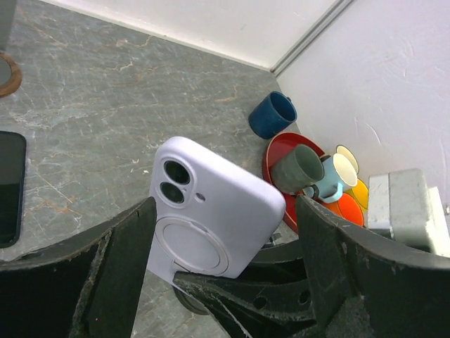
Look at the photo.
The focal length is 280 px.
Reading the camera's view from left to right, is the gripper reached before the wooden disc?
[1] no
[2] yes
1
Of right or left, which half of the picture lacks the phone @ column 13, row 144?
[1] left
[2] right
2
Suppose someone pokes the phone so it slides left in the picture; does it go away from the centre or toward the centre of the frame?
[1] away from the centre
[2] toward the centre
1
